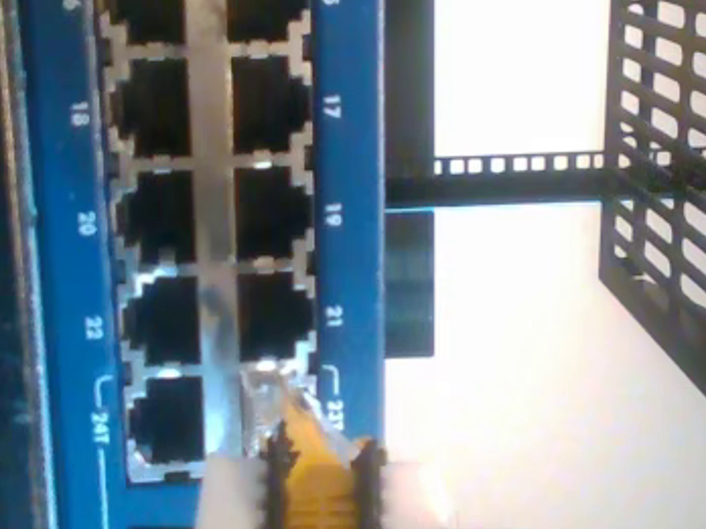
- What's the camera's distance to pixel (37, 92)?
- about 146 millimeters
- What's the straight distance from pixel (74, 404) over to pixel (37, 92)?
- about 41 millimeters
- Work out how far pixel (226, 23) is from the camera's viewpoint.
- about 146 millimeters
- How far from the camera would you say pixel (526, 434) is?
- about 3026 millimeters
- Depth check: which is nearer the camera, pixel (506, 171) or pixel (475, 412)?
- pixel (506, 171)
- Looking at this photo, what's the depth of pixel (242, 436)?
- about 164 millimeters
